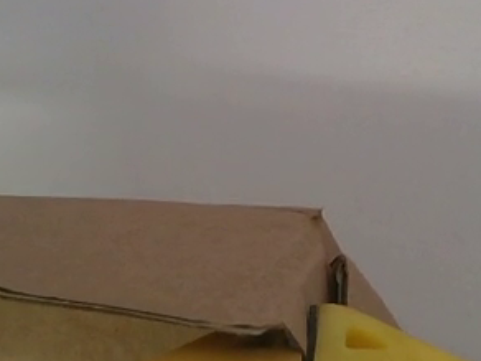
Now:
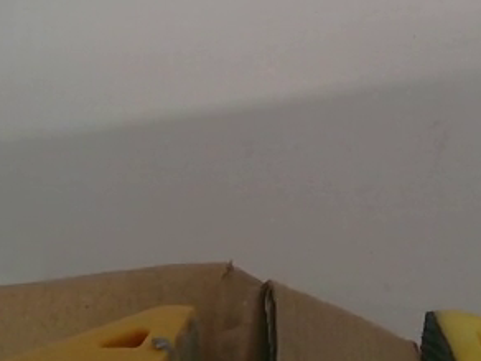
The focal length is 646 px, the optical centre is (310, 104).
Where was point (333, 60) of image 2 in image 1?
[470, 146]
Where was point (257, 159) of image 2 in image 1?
[364, 220]
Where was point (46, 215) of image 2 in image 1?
[141, 199]
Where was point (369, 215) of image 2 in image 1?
[464, 321]
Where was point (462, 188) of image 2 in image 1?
out of view
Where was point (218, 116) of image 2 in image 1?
[336, 162]
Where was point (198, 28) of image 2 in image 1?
[340, 65]
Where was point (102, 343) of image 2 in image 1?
on the gripper
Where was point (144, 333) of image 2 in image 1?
on the gripper
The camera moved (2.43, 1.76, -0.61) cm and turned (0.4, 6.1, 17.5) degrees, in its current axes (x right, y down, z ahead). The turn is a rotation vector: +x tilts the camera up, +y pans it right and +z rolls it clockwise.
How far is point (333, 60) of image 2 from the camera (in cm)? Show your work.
Match in image 1: (470, 146)
Lens distortion: small
Without the rotation = (470, 146) rotated by (-0.4, -6.1, -17.5) degrees = (405, 111)
Parallax in x = 405 − 333 = 72 px
Pixels from centre = 405 − 310 = 95 px
Depth = (focal length × move right − pixels from centre × move ahead) ÷ parallax = (646 × 2.43 − 95 × (-0.61)) ÷ 72 = (1569.78 − (-57.95)) ÷ 72 = 1627.73 ÷ 72 = 22.6 cm
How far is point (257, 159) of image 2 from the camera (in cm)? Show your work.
Match in image 1: (364, 220)
Lens distortion: small
Without the rotation = (364, 220) rotated by (-0.4, -6.1, -17.5) degrees = (329, 213)
Parallax in x = 329 − 257 = 72 px
Pixels from centre = 329 − 310 = 19 px
Depth = (focal length × move right − pixels from centre × move ahead) ÷ parallax = (646 × 2.43 − 19 × (-0.61)) ÷ 72 = (1569.78 − (-11.59)) ÷ 72 = 1581.37 ÷ 72 = 22.0 cm
